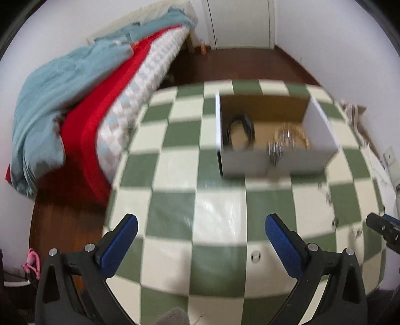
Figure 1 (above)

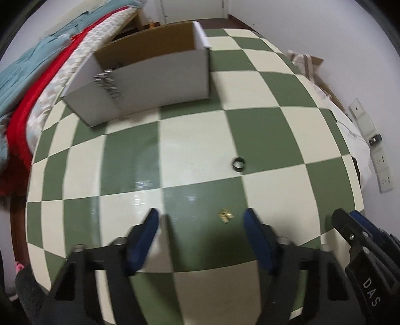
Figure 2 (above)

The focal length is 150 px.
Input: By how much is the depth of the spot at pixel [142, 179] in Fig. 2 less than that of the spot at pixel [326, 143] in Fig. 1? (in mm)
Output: 35mm.
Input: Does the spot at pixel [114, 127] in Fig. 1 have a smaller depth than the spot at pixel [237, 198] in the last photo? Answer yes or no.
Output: No.
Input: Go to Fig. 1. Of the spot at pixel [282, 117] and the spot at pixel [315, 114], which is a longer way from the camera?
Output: The spot at pixel [282, 117].
